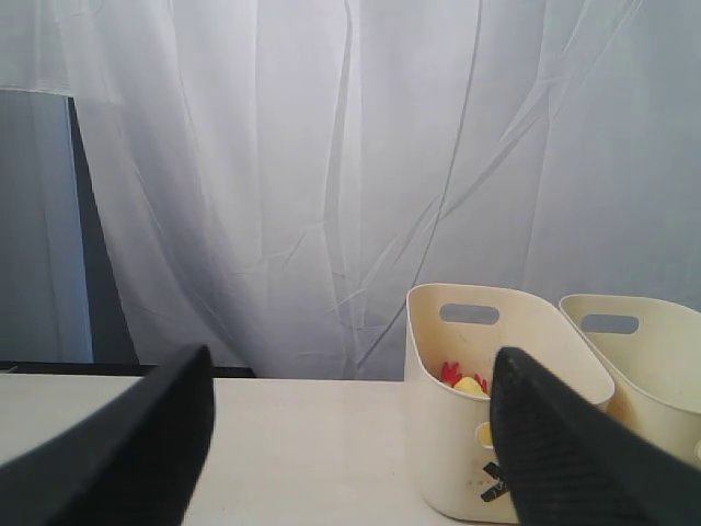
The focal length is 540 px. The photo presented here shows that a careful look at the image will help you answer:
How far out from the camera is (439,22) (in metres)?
0.695

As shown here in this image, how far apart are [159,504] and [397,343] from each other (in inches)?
31.80

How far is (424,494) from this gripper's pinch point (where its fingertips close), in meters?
0.472

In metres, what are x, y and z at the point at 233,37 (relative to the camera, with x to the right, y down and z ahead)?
(-0.151, -0.262, 0.710)

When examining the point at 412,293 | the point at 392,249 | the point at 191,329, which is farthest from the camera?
the point at 191,329

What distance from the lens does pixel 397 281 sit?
836 mm

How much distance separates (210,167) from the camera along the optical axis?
781 millimetres

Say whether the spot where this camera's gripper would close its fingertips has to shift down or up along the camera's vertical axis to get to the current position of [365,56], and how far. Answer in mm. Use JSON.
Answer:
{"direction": "up", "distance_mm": 271}

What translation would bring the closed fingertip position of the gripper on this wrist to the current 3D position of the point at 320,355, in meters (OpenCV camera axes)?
(-0.050, 0.163, 0.780)

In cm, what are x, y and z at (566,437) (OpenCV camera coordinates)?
(3.4, 3.1, 8.4)

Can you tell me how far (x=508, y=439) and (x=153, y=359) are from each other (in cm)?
102.6

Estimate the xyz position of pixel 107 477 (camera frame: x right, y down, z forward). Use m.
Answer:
(-0.032, 0.031, 0.072)

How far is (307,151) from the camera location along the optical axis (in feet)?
2.499

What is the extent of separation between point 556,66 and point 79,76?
0.661 metres

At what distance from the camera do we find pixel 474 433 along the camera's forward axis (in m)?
0.466

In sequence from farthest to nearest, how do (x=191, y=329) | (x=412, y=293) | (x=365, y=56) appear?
(x=191, y=329) → (x=365, y=56) → (x=412, y=293)

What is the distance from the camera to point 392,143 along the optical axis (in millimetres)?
753

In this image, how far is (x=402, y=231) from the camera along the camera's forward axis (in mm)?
803

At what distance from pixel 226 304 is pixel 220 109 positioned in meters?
0.328

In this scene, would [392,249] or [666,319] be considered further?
[392,249]

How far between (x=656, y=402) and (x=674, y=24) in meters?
0.502

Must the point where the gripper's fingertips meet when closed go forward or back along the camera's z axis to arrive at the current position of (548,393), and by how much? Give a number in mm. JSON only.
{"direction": "back", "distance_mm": 25}

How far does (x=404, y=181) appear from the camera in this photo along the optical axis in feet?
2.538

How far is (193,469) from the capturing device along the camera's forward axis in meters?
0.107

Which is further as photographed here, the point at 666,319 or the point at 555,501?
the point at 666,319

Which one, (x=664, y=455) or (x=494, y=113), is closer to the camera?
(x=664, y=455)

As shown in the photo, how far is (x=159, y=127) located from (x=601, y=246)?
0.677 m
